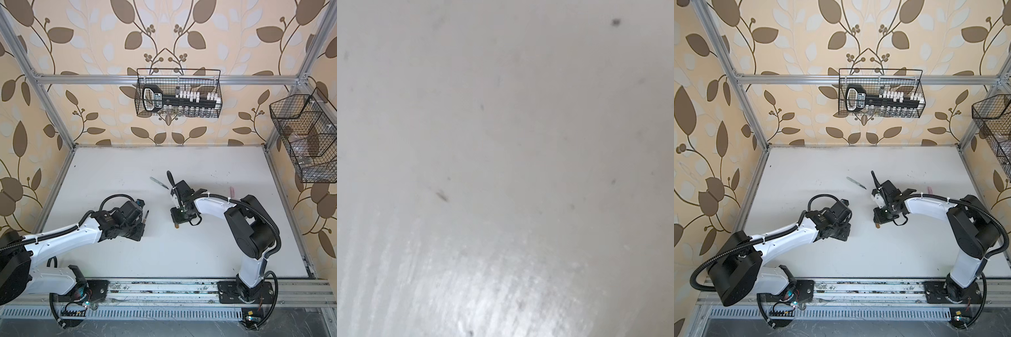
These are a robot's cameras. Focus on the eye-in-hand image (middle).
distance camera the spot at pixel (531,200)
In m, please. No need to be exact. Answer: Somewhere near 0.09 m.
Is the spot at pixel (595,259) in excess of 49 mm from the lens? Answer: yes
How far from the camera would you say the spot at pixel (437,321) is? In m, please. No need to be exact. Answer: Depth: 0.10 m.
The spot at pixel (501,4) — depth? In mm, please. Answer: 89 mm.
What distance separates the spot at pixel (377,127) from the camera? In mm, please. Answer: Maybe 101 mm.
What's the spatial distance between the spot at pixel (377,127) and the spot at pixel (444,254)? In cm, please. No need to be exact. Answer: Best guess: 3 cm.
